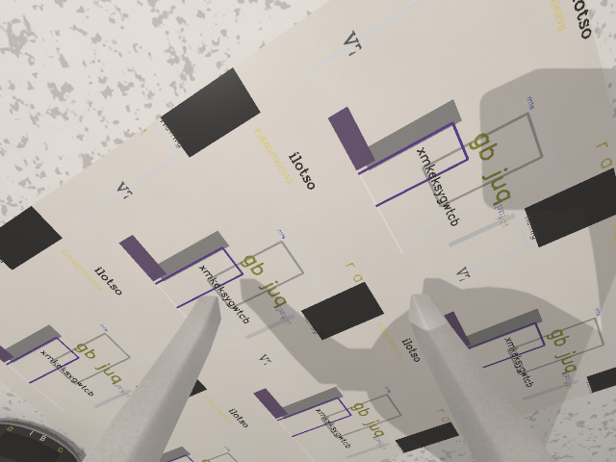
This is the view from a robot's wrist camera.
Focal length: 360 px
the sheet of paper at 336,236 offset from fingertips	0.9 cm right, 1.8 cm up, 2.3 cm forward
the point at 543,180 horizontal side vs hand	right
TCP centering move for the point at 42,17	8.8 cm left, 9.5 cm up
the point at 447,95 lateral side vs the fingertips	right
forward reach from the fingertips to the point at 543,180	2.2 cm
